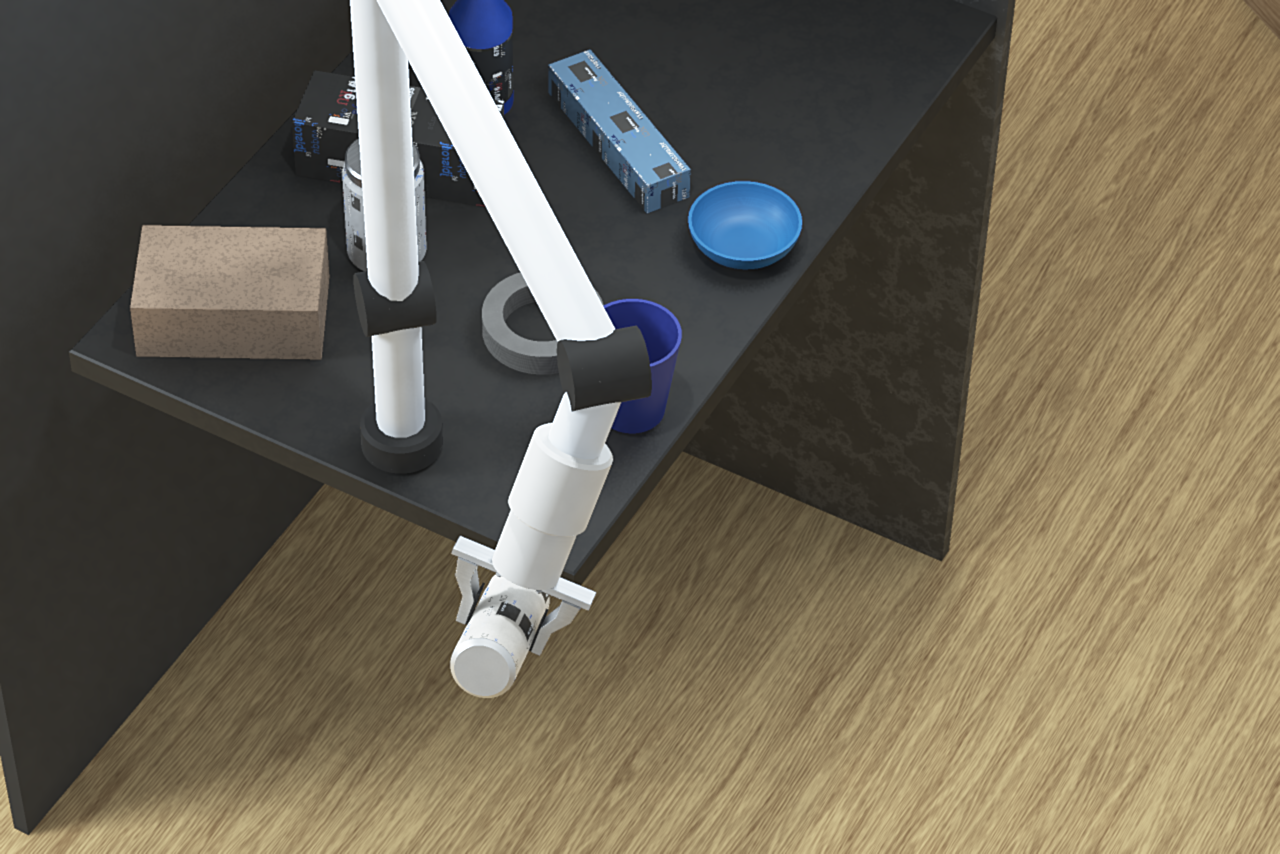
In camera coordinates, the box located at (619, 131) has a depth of 349 cm.
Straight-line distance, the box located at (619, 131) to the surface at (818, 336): 72 cm.
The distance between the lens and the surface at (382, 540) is 431 cm.
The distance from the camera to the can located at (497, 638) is 281 cm.
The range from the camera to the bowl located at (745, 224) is 345 cm.
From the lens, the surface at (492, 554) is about 285 cm away.
